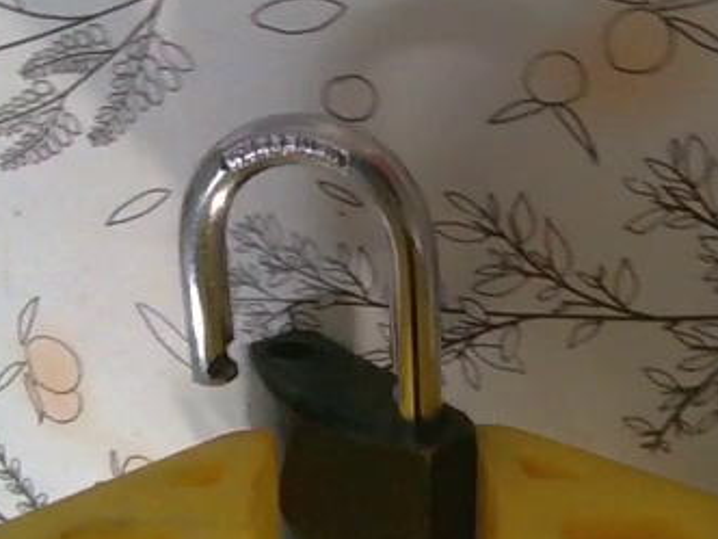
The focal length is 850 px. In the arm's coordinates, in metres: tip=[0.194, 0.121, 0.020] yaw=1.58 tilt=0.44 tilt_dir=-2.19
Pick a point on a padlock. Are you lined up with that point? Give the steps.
Padlock: at (344, 397)
Spot straight below the gripper: (371, 470)
Gap right in the picture ≈ -0.002 m
Gap up in the picture ≈ 0.010 m
Picture right, in the arm's axes = (cos(yaw), sin(yaw)) = (cos(1.58), sin(1.58)) = (-0.009, 1.000)
Picture up, in the arm's axes = (-sin(yaw), cos(yaw)) = (-1.000, -0.009)
Move = gap right × picture right + gap up × picture up = -0.002 × (-0.009, 1.000) + 0.010 × (-1.000, -0.009) = (-0.010, -0.002) m
New position = tip + move = (0.194, 0.121) + (-0.010, -0.002) = (0.184, 0.119) m
Distance to move = √((-0.010)² + (-0.002)²) = 0.010 m
Lined up (within 0.02 m)? 0.010 < 0.02, so yes
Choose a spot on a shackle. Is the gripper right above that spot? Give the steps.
Shackle: at (306, 152)
Spot straight below the gripper: (371, 470)
Gap right in the picture ≈ -0.007 m
Gap up in the picture ≈ 0.036 m
Picture right, in the arm's axes = (cos(yaw), sin(yaw)) = (cos(1.58), sin(1.58)) = (-0.009, 1.000)
Picture up, in the arm's axes = (-sin(yaw), cos(yaw)) = (-1.000, -0.009)
Move = gap right × picture right + gap up × picture up = -0.007 × (-0.009, 1.000) + 0.036 × (-1.000, -0.009) = (-0.036, -0.007) m
New position = tip + move = (0.194, 0.121) + (-0.036, -0.007) = (0.158, 0.114) m
Distance to move = √((-0.036)² + (-0.007)²) = 0.037 m
Lined up (within 0.02 m)? 0.037 ≥ 0.02, so no
